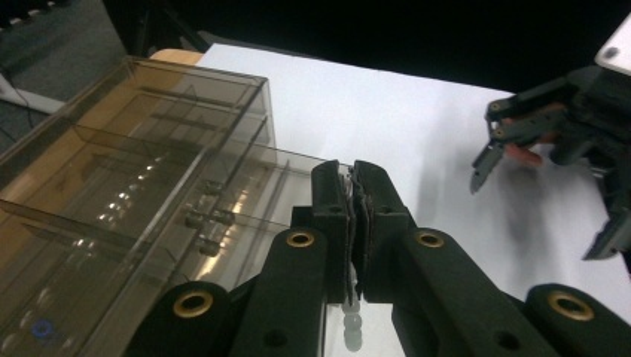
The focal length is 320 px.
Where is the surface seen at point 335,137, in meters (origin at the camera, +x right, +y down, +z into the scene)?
(0.022, -0.047, 0.365)

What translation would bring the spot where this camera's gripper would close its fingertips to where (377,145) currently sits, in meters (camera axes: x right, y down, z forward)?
(0.059, -0.045, 0.246)

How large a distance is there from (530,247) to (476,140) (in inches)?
5.31

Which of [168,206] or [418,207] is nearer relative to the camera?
[168,206]

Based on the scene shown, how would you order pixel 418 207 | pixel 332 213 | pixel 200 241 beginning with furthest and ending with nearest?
pixel 418 207 → pixel 200 241 → pixel 332 213

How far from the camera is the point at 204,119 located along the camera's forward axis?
27.7 centimetres

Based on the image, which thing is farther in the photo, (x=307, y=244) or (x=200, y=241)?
(x=200, y=241)

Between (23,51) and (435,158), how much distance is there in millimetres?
1993

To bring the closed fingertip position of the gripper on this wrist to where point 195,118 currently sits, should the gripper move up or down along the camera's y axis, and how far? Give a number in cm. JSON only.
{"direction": "up", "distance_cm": 6.0}

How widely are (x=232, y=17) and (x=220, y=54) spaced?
71.6 cm

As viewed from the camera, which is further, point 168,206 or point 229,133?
point 229,133

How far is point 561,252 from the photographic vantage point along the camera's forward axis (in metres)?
0.28

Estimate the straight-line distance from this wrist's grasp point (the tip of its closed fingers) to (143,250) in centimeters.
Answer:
11.4

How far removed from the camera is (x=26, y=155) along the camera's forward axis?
0.703 ft

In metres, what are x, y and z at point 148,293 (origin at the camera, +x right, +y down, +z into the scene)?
(-0.091, 0.063, 0.175)

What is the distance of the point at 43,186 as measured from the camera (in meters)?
0.23

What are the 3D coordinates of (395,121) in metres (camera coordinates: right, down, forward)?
(0.095, -0.069, 0.385)

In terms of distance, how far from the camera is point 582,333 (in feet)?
0.17

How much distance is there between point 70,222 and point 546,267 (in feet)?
1.17

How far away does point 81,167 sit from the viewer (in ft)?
0.81

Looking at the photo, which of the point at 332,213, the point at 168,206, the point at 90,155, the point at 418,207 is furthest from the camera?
the point at 418,207

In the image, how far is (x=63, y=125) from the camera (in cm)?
23.2

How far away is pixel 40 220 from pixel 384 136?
12.24 inches

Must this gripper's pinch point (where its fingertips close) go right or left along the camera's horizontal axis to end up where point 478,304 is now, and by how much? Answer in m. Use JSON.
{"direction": "right", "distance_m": 0.018}

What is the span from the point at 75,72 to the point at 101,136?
5.092 feet

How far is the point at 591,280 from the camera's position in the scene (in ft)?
0.88

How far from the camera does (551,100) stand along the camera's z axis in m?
0.24
